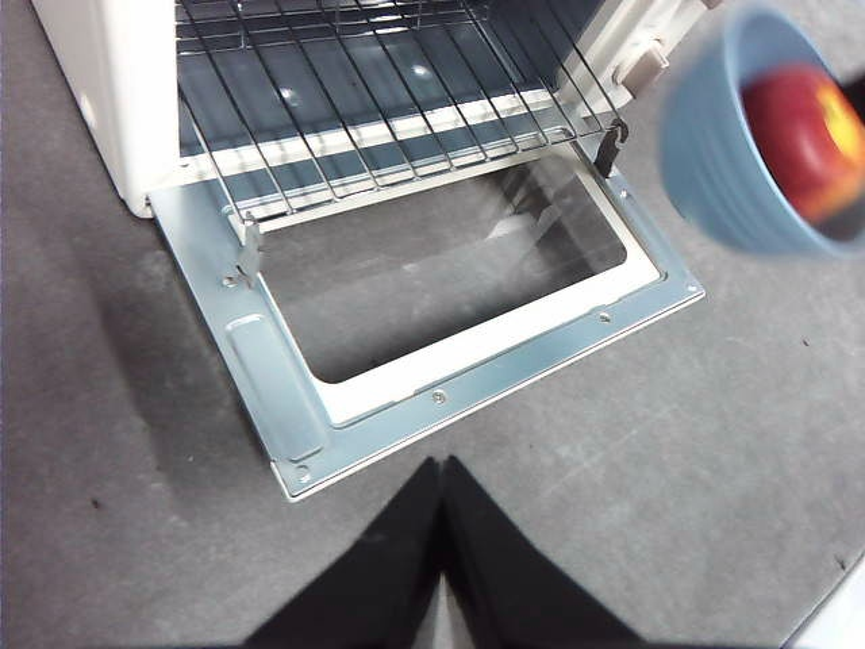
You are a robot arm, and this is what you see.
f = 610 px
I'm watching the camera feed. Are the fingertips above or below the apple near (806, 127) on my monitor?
Below.

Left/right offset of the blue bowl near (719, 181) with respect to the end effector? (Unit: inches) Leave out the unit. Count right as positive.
4.8

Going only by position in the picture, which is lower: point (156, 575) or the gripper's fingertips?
Point (156, 575).

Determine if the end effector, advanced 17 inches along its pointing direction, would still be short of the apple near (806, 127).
No.

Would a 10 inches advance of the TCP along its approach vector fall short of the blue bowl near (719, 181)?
No.

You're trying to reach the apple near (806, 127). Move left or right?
right

